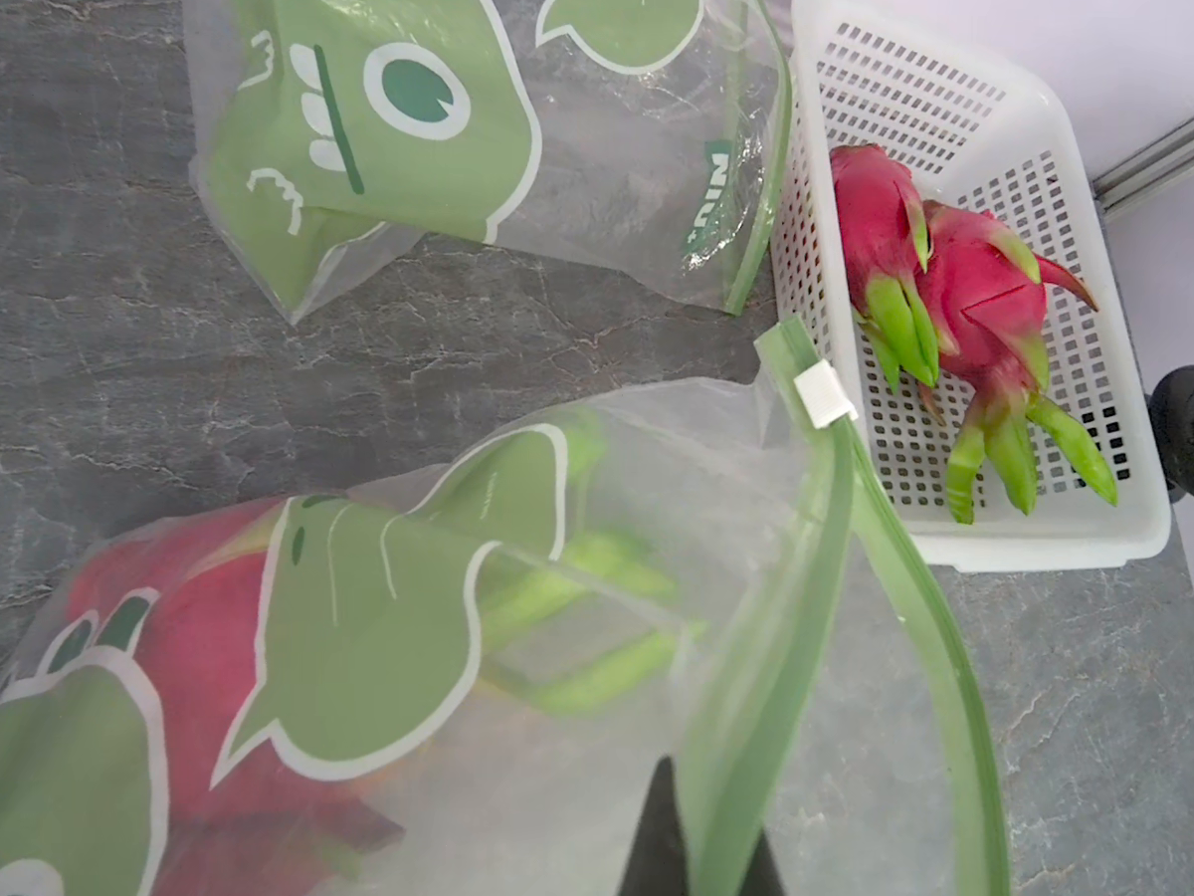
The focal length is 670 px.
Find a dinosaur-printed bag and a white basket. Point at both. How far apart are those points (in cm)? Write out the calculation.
Dinosaur-printed bag: pixel (490, 66), depth ≈ 31.3 cm
White basket: pixel (921, 95), depth ≈ 51.6 cm
Gap in the image plane ≈ 28.4 cm
Depth gap = 51.6 − 31.3 = 20.3 cm
Distance = √(gap in the image plane² + depth gap²) = √(28.4² + 20.3²) = 34.9 cm
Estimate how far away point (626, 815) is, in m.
0.16
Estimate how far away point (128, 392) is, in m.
0.30
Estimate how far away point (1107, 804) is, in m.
0.49
